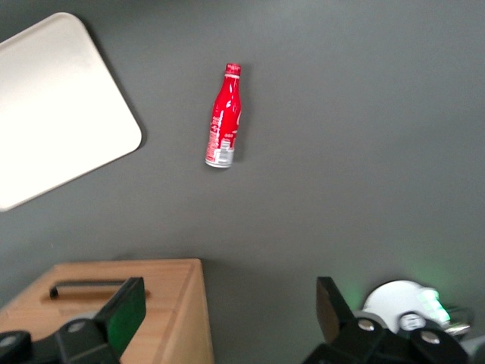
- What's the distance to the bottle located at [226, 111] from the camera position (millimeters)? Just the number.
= 514
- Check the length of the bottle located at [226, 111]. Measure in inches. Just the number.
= 7.3
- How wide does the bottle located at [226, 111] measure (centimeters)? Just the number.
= 4.9
